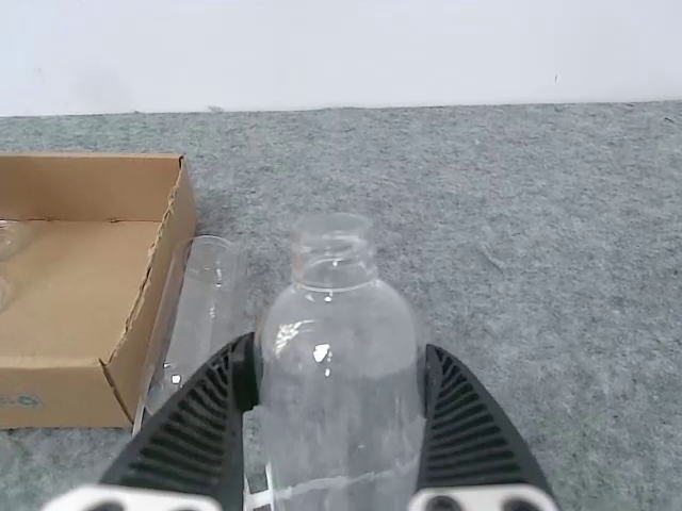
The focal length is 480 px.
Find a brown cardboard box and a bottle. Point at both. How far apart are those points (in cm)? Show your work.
Brown cardboard box: pixel (110, 215), depth ≈ 32.8 cm
Bottle: pixel (339, 389), depth ≈ 12.6 cm
Gap across the image ≈ 17.3 cm
Depth gap = 32.8 - 12.6 = 20.2 cm
Total distance = √(gap across the image² + depth gap²) = √(17.3² + 20.2²) = 26.6 cm
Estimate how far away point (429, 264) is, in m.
0.326
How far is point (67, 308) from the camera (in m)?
0.280
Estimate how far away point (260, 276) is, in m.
0.309
